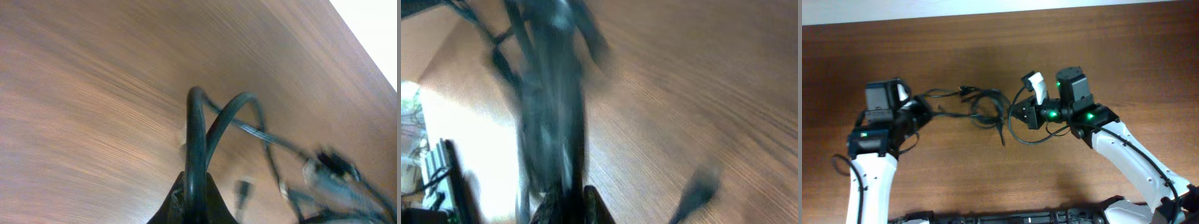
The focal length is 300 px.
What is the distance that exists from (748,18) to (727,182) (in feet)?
0.526

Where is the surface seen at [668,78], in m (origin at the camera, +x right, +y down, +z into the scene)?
(0.074, -0.037, 0.323)

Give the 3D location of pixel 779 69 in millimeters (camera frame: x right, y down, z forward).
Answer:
(155, -37, 262)

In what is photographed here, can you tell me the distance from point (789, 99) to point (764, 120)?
0.025 metres

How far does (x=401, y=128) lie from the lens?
7.692 feet

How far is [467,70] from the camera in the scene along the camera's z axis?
2.075 ft

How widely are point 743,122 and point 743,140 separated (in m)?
0.016

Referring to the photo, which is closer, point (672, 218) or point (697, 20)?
point (672, 218)

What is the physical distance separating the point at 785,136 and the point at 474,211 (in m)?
0.408

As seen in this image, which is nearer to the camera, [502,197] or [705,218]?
[705,218]

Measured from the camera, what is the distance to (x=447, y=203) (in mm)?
434

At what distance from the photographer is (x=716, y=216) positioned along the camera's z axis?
0.824ft

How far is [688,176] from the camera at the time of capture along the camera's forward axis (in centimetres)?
27.5

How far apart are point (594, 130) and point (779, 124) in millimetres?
188

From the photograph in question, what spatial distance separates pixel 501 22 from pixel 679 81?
0.454 m

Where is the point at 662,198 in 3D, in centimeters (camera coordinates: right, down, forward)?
(5.8, 7.9, 28.2)

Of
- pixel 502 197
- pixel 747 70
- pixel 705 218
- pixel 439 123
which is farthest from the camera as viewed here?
pixel 439 123

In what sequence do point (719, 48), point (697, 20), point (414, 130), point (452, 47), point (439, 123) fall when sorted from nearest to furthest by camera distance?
point (719, 48) → point (697, 20) → point (439, 123) → point (452, 47) → point (414, 130)

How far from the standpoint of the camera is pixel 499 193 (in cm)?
41.9

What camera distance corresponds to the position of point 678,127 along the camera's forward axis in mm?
297

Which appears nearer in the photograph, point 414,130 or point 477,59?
point 477,59

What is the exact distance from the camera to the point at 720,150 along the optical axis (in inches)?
10.53

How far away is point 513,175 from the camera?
1.362 feet
